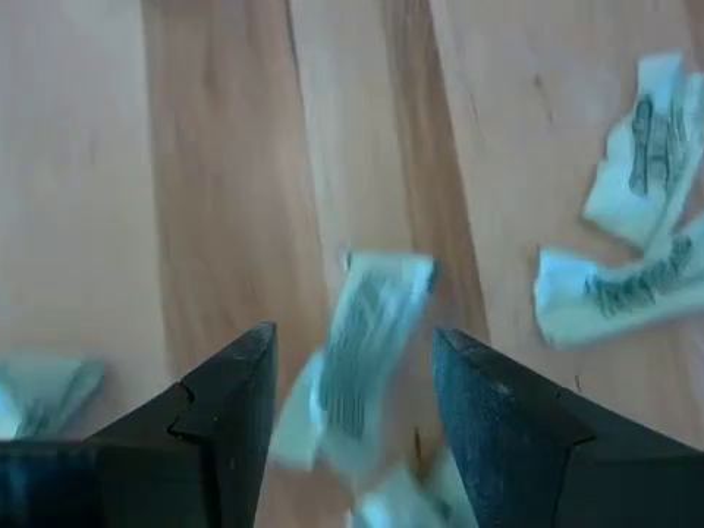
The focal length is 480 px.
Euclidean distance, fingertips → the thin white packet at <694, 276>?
The gap is 102 mm.
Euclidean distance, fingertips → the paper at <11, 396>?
The gap is 79 mm.
